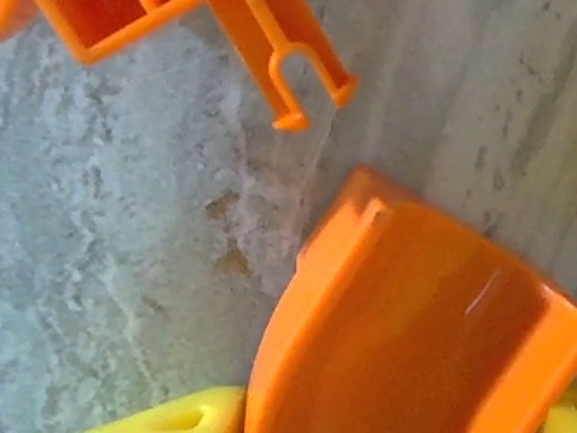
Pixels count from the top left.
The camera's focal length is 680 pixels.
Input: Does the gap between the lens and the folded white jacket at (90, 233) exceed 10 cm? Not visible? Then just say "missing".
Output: missing
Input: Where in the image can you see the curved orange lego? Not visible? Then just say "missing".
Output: (402, 347)
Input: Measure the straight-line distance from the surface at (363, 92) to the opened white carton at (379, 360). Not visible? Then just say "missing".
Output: missing
